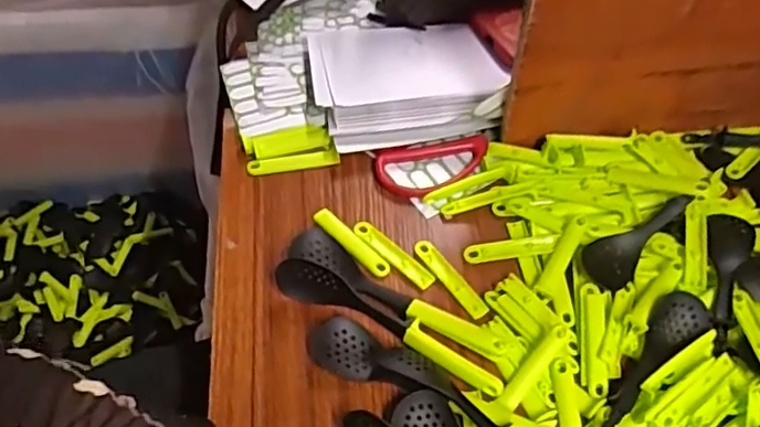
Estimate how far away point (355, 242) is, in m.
0.500
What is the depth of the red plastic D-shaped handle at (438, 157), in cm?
53.6
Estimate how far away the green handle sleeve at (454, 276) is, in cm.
49.1
